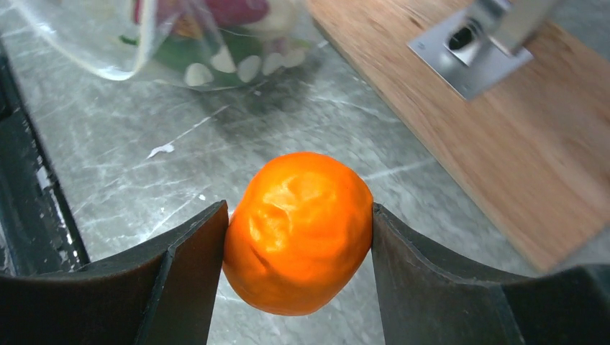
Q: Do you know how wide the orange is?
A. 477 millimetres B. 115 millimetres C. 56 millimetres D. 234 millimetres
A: C. 56 millimetres
